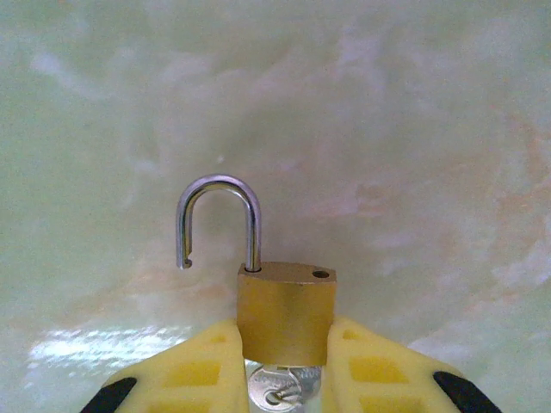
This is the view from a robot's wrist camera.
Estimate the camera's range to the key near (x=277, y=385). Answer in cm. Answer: 9.1 cm
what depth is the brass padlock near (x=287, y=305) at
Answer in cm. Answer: 7.9 cm
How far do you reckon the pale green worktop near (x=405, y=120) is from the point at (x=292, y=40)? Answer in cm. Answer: 3.8 cm
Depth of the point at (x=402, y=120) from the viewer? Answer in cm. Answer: 9.3 cm
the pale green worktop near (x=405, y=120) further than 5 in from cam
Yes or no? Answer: no
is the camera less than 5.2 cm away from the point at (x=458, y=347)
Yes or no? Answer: no
